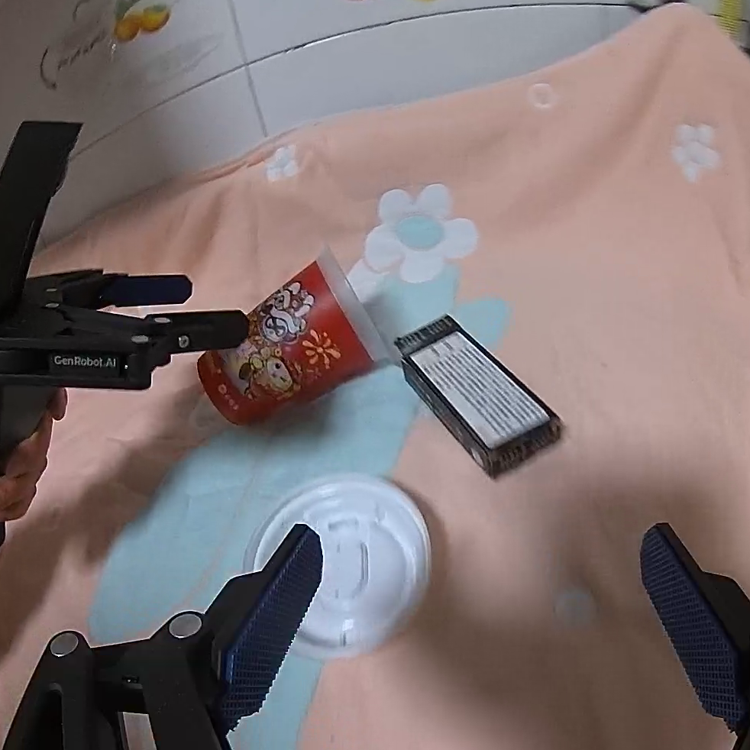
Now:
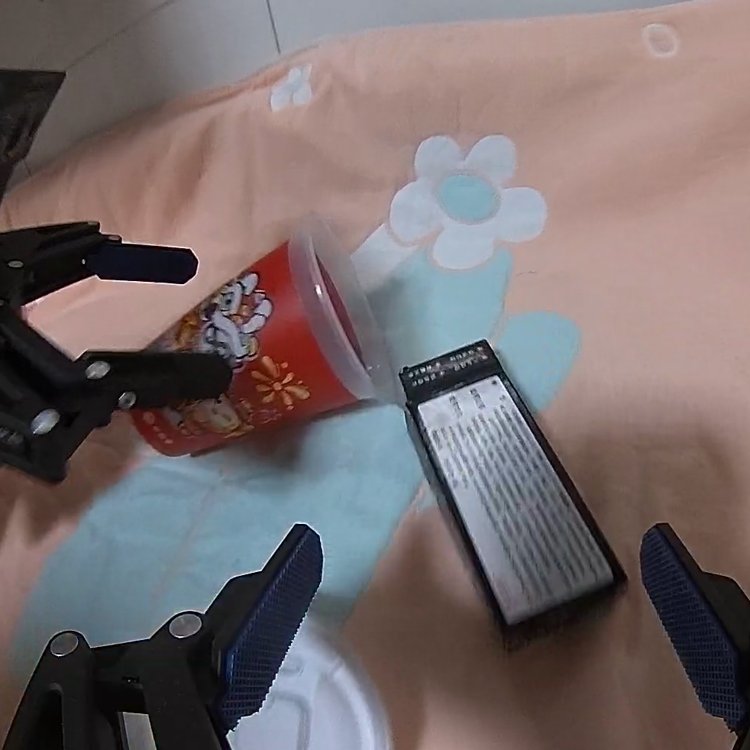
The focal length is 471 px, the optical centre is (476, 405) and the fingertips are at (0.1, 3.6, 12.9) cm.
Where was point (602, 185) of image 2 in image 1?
[514, 207]
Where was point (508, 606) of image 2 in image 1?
[487, 439]
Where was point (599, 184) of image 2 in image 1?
[511, 207]
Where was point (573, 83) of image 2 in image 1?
[484, 137]
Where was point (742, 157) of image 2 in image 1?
[611, 167]
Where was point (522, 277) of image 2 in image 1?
[466, 280]
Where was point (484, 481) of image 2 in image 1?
[460, 384]
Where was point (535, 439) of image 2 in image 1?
[488, 358]
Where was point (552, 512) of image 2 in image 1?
[505, 391]
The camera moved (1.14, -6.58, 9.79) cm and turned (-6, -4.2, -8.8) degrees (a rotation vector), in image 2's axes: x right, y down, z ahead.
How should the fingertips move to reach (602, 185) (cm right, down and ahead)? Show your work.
Match in image 1: (514, 207)
Lens distortion: too large to triangulate
Estimated depth ≈ 25.3 cm
Right of the camera ≈ 7.5 cm
Down from the camera ≈ -13.2 cm
Offset = (right, down, depth) - fingertips = (7.5, -13.2, 25.3) - (0.1, 3.6, 12.9) = (7.4, -16.8, 12.4) cm
Between the fingers? no
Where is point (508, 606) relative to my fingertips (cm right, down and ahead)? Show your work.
Match in image 1: (487, 439)
Lens distortion: small
Without the rotation = (487, 439) rotated by (6, 4.2, 8.8) degrees = (520, 394)
Disparity in y = 394 - 606 = -212 px
Pixels from centre = 394 - 405 = -11 px
Depth = (focal length · move down - pixels from centre · move ahead) / disparity = (471 · (-6.58) - (-11) · 9.79) / (-212) = (-3099.18 - (-107.69)) / (-212) = -2991.49 / (-212) = 14.1 cm
Right of the camera ≈ 1.0 cm
Down from the camera ≈ 6.4 cm
Offset = (right, down, depth) - fingertips = (1.0, 6.4, 14.1) - (0.1, 3.6, 12.9) = (0.9, 2.8, 1.2) cm
Between the fingers? no
